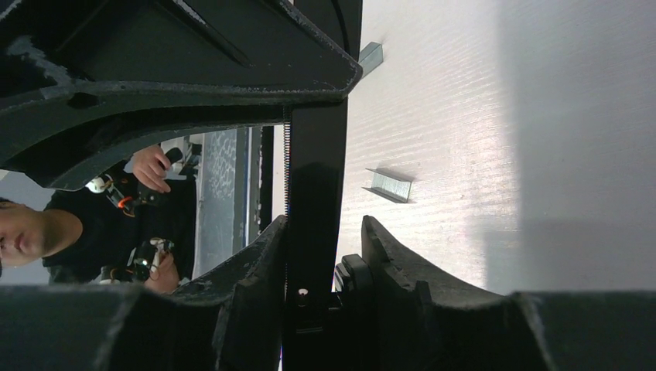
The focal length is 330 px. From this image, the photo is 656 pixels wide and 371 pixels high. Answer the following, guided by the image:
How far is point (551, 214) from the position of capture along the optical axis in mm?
116

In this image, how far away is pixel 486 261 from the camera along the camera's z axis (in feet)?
0.452

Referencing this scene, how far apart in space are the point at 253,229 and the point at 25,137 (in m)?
0.342

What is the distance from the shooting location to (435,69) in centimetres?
16.9

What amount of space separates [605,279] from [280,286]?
0.333ft

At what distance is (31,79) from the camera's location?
0.276 ft

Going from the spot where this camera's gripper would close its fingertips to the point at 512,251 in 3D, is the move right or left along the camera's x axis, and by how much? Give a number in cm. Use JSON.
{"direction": "right", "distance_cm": 7.2}

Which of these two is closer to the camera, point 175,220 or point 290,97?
point 290,97

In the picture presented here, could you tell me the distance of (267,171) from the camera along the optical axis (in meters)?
0.397

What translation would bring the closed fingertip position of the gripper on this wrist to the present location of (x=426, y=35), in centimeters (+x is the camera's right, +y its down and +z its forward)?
(5.3, -9.7, 2.7)

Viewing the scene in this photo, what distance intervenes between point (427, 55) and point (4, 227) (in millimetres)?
1015

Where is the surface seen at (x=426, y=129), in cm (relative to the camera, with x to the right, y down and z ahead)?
(5.0, -2.9, 17.2)

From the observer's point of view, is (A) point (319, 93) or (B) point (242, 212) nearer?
(A) point (319, 93)

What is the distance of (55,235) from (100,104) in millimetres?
1035

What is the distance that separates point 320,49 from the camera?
10.6cm

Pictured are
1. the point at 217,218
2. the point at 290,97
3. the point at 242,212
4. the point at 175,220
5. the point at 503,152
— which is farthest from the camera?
the point at 175,220

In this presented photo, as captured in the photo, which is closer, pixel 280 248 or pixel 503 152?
pixel 280 248

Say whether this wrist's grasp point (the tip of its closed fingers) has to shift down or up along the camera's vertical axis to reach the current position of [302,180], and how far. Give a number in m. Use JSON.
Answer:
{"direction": "up", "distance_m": 0.019}

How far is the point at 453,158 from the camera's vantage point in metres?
0.156

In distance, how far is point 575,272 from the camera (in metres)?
0.109

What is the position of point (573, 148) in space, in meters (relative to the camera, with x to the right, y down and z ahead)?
(0.082, -0.013, 0.112)

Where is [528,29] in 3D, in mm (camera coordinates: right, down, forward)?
(77, -61, 128)

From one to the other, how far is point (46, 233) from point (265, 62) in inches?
40.99

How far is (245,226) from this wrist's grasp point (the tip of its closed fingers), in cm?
32.7

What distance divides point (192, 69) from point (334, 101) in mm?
44

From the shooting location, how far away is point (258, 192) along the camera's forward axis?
41.6 cm

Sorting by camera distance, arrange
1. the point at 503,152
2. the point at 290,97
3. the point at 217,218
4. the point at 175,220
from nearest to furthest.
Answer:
1. the point at 290,97
2. the point at 503,152
3. the point at 217,218
4. the point at 175,220
